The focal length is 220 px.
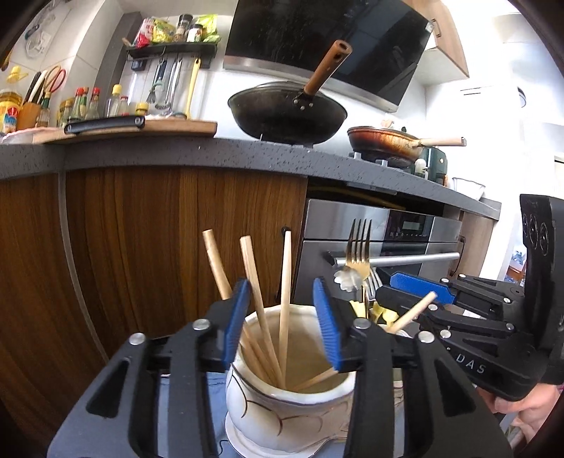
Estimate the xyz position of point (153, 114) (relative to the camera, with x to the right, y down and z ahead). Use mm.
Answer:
(-495, -458, 655)

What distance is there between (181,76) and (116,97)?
303 millimetres

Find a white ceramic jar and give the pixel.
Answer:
(282, 419)

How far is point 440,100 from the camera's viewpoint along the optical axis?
0.880m

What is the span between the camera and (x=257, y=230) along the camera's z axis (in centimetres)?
37.0

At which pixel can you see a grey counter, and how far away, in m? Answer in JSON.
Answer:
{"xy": [247, 155], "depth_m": 0.303}

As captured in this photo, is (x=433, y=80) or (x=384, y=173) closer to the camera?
(x=384, y=173)

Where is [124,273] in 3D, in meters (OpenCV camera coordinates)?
(-0.287, 0.078, 0.324)

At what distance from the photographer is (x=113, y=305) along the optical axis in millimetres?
331

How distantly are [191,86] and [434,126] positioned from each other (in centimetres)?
134.3

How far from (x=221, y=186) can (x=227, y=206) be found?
0.115ft

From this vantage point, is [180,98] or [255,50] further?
[180,98]

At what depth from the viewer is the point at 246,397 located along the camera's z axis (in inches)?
3.74

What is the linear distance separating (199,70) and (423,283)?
1010mm

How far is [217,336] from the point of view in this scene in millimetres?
76

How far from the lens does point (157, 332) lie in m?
0.373

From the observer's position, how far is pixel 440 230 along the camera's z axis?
0.513 meters

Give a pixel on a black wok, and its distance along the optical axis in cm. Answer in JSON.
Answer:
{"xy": [287, 113], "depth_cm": 47.1}

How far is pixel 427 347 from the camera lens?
0.199 ft

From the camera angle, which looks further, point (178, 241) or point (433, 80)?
point (433, 80)
